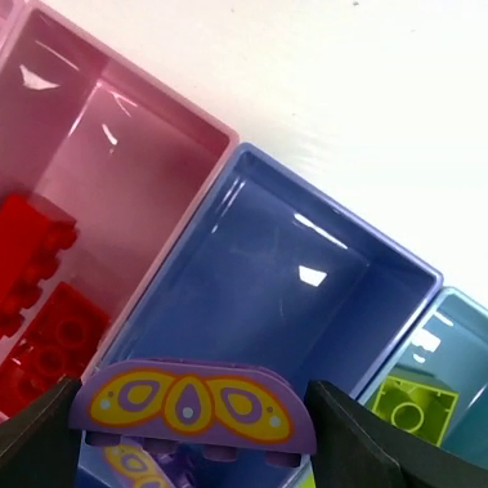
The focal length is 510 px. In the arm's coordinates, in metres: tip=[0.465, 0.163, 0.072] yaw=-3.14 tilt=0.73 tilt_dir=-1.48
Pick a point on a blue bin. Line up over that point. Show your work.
Blue bin: at (298, 296)
Where the gripper would land: (194, 388)
Gap right in the image ~ 0.039 m
Gap up in the image ~ 0.020 m
Image right, in the arm's axes = (cos(yaw), sin(yaw)) = (cos(-3.14), sin(-3.14)) = (-1.000, -0.002)
Image up, in the arm's axes = (-sin(yaw), cos(yaw)) = (0.002, -1.000)
Move = gap right * image right + gap up * image up = 0.039 * (-1.000, -0.002) + 0.020 * (0.002, -1.000) = (-0.039, -0.020) m
New position = tip + move = (0.465, 0.163) + (-0.039, -0.020) = (0.426, 0.143) m
Distance to move = sqrt((-0.039)**2 + (-0.020)**2) = 0.044 m
Lined up to begin with (within 0.02 m)? 0.044 >= 0.02, so no
